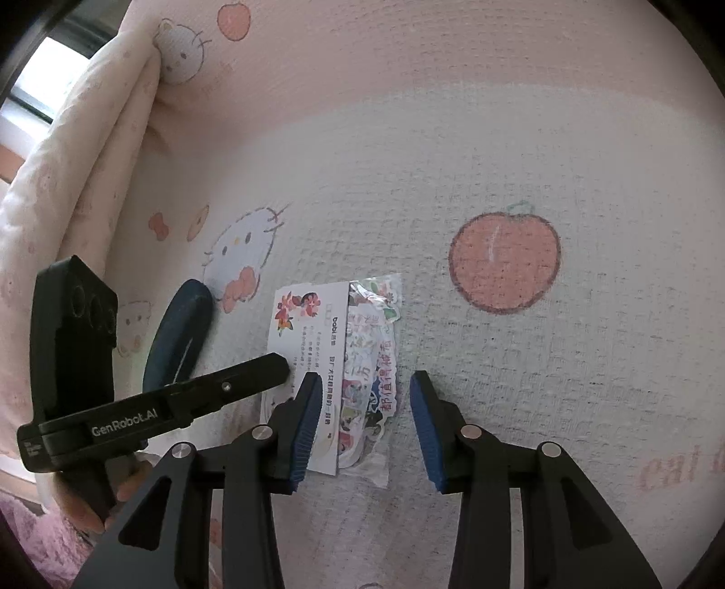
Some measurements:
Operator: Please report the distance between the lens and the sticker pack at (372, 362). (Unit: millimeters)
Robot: Close to 140 mm.
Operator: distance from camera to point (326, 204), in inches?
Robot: I'd say 7.8 in.
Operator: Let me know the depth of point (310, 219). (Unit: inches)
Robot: I'd estimate 8.0 in.
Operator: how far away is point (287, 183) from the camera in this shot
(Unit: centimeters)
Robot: Maybe 23.7 cm.
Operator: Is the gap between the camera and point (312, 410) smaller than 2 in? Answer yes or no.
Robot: No.
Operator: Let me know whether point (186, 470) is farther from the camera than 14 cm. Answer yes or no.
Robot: No.
